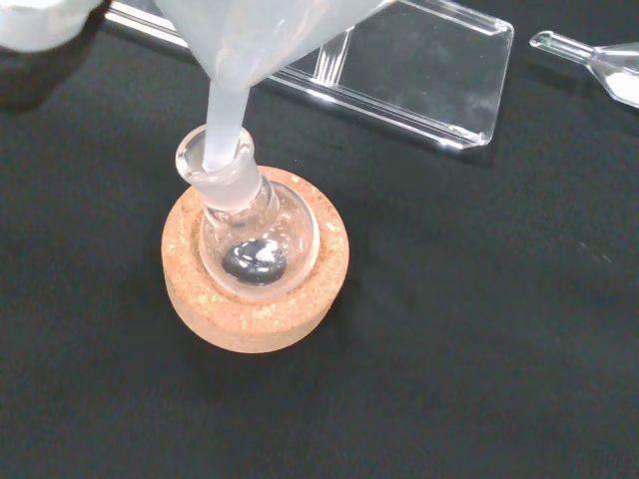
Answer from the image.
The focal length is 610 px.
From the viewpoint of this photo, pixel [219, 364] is twenty-six centimetres away.
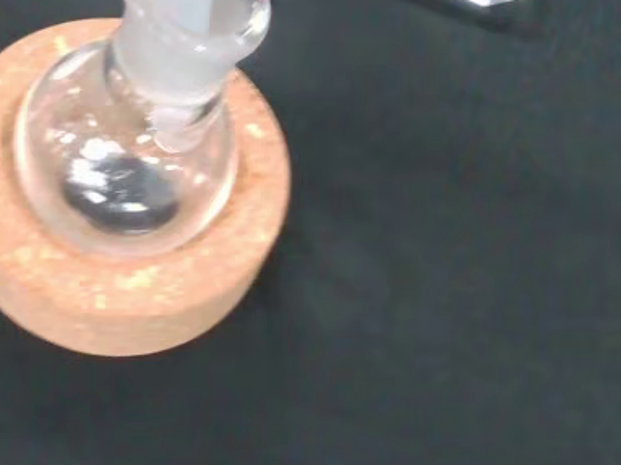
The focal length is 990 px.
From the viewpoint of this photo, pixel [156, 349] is twenty-four centimetres away.
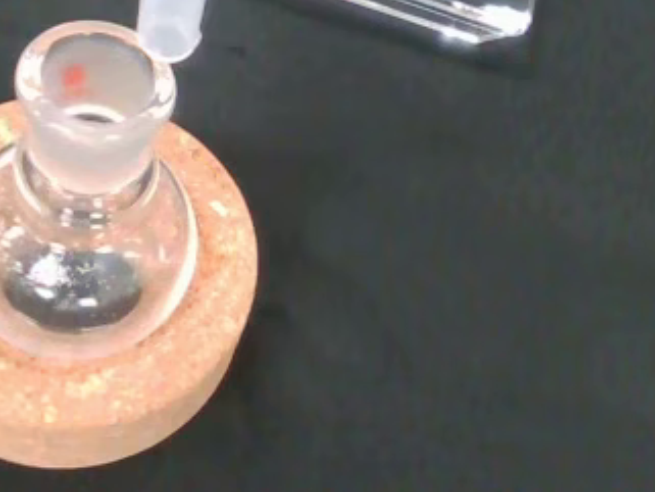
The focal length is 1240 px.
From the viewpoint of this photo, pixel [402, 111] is thirty-three centimetres away.
